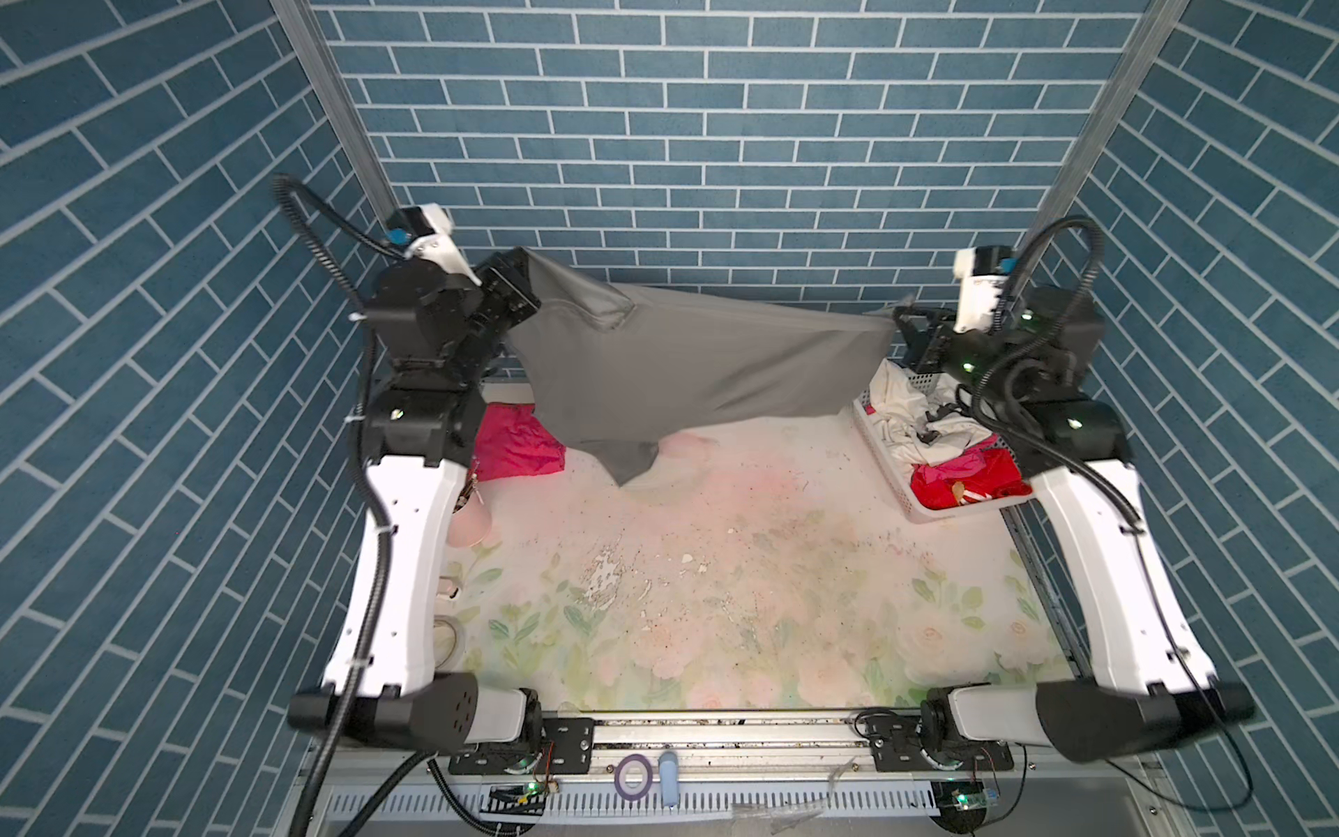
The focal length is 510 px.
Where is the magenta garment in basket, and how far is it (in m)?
(947, 469), 1.010 m
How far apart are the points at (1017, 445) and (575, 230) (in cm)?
82.4
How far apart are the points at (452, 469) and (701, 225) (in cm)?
69.8
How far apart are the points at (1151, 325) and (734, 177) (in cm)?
68.0
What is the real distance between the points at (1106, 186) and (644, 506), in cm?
96.4
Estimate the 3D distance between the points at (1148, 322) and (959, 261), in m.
0.421
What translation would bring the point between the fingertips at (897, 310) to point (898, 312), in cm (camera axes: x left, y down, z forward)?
0.2, 0.5, -0.6
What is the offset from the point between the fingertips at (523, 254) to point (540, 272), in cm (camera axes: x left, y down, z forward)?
-1.4, 1.6, 1.8
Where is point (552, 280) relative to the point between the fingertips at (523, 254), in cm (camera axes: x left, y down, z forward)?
-2.9, 2.5, 1.9
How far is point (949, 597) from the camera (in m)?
0.896
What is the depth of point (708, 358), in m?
0.770
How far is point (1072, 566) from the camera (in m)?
0.448
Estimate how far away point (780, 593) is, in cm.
91.2
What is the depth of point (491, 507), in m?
1.009
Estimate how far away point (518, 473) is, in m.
1.045
